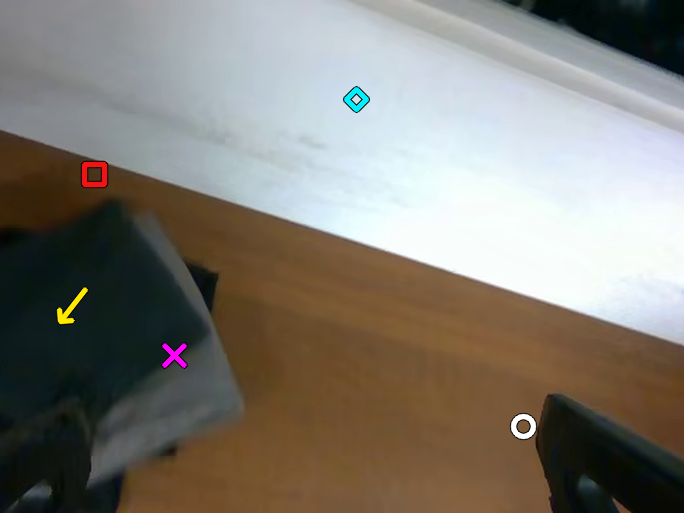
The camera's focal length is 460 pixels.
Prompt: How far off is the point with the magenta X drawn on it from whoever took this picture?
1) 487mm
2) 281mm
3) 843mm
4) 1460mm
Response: 1) 487mm

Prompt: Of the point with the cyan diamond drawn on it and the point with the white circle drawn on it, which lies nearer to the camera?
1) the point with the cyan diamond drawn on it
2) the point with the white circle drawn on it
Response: 1) the point with the cyan diamond drawn on it

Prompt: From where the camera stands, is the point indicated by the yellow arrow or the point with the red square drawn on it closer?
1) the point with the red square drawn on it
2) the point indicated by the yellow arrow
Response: 2) the point indicated by the yellow arrow

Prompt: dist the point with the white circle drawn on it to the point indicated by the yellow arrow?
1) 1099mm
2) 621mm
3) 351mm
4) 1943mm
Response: 2) 621mm

